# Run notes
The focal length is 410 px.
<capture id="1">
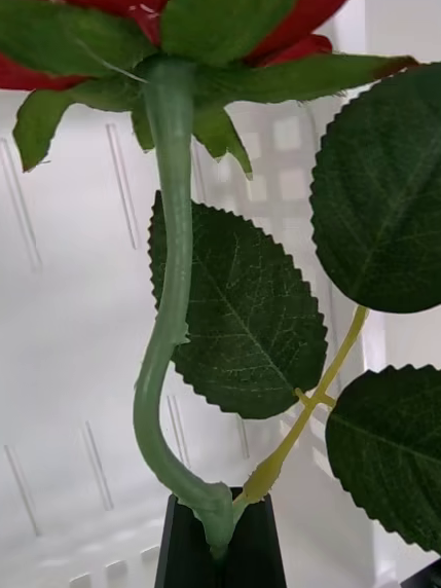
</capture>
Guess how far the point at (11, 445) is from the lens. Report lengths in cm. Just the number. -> 25.5
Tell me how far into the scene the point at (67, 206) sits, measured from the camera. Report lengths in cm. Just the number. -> 23.7
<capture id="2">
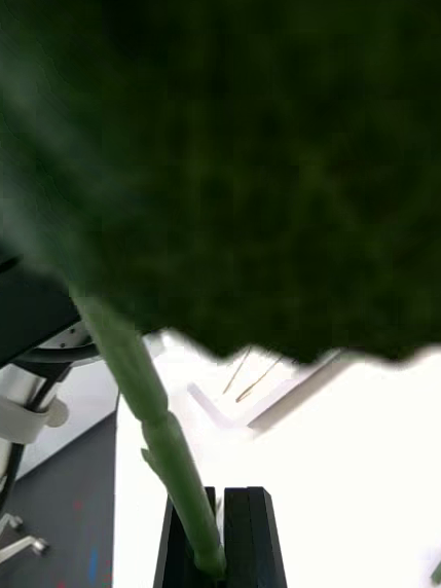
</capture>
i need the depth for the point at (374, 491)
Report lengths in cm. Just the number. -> 38.3
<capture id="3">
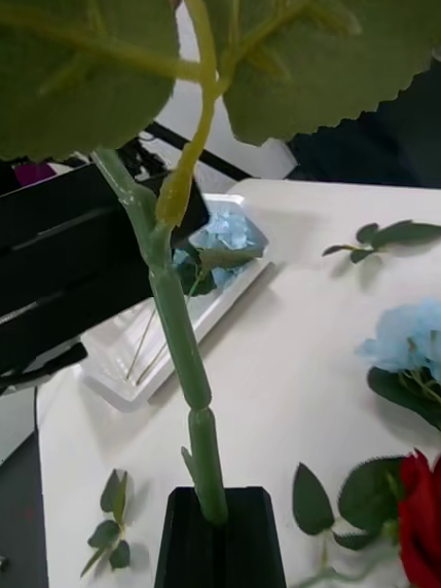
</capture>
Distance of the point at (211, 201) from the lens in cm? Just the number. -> 69.6
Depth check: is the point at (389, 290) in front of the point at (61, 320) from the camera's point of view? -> No.
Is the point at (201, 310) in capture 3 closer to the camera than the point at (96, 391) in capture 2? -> Yes.
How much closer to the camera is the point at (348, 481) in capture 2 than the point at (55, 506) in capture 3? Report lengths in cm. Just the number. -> 19.6
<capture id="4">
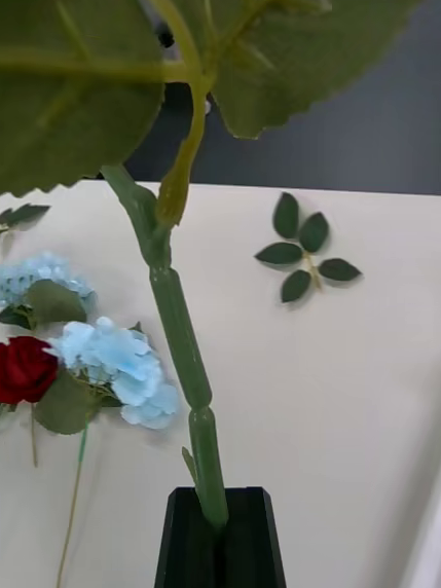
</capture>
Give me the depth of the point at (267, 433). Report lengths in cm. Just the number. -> 40.4
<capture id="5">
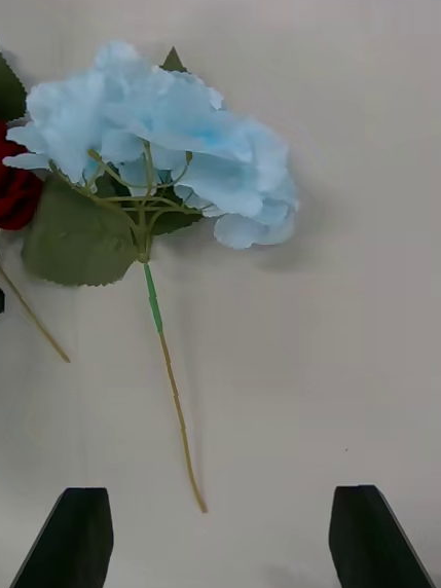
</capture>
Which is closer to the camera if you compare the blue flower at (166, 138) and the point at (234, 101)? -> blue flower at (166, 138)
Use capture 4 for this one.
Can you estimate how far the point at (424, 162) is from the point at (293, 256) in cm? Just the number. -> 113.9
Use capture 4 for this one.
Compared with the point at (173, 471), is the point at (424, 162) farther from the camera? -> Yes.
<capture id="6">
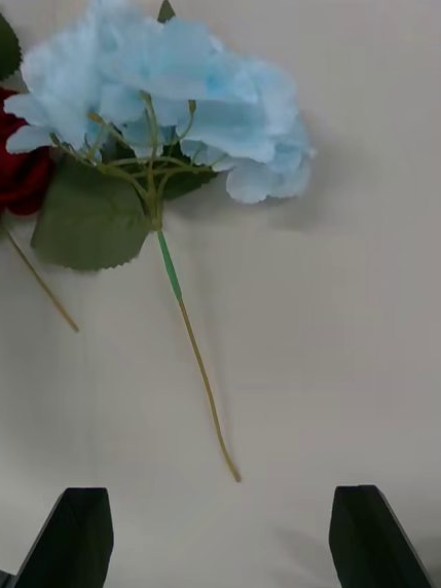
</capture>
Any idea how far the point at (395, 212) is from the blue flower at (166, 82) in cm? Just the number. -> 14.3
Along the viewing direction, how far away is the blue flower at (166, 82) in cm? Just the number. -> 17.9
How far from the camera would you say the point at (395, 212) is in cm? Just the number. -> 23.2
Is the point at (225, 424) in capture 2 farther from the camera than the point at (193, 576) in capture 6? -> Yes.
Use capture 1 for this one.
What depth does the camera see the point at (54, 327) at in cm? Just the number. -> 24.9
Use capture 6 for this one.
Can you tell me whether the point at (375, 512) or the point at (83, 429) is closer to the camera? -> point at (375, 512)
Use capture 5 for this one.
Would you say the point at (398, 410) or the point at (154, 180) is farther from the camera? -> point at (398, 410)
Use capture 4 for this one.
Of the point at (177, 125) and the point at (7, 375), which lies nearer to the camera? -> point at (7, 375)
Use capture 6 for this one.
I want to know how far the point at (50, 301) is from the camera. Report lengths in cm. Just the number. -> 32.6
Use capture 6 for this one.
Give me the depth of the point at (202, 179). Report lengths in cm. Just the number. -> 25.6
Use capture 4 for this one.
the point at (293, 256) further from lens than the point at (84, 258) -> No.
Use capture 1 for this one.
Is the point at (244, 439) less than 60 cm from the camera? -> Yes.
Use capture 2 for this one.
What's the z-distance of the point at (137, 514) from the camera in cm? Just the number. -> 54.5
